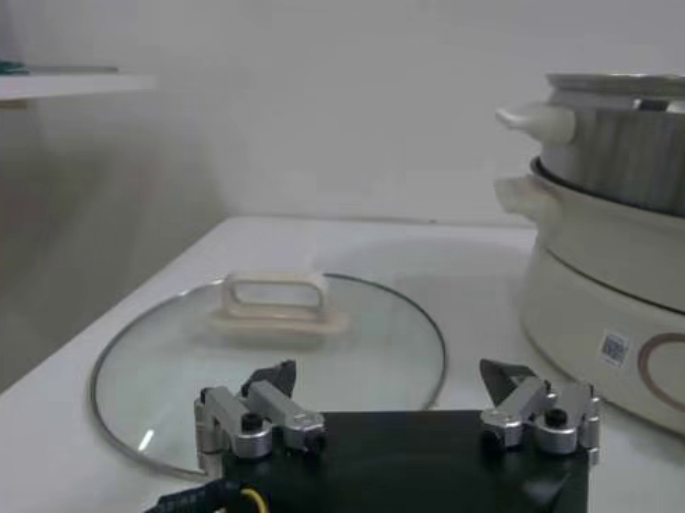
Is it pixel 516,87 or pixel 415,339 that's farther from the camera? pixel 516,87
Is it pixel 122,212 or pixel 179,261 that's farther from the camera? pixel 122,212
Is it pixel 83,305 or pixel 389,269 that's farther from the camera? pixel 83,305
